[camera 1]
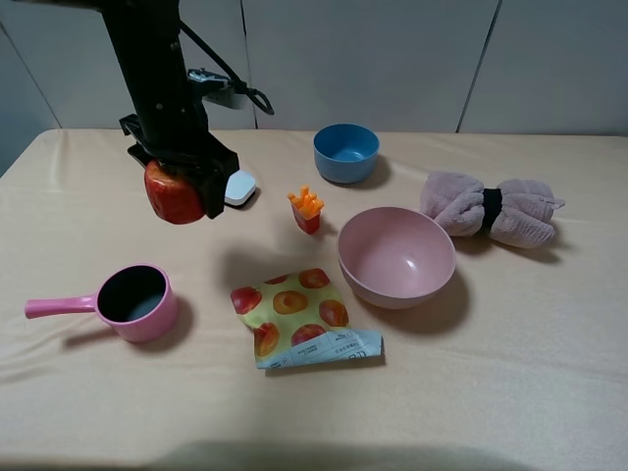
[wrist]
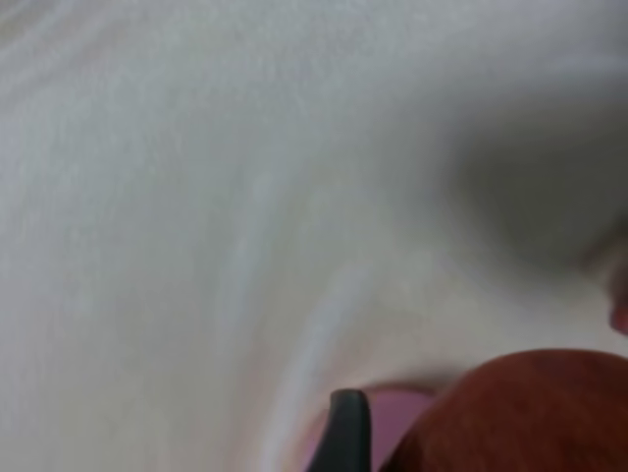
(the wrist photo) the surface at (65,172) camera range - 0.212 m
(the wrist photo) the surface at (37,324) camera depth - 0.237 m
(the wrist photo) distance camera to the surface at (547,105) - 0.210 m
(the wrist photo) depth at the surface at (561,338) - 0.249 m
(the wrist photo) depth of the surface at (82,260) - 0.226 m
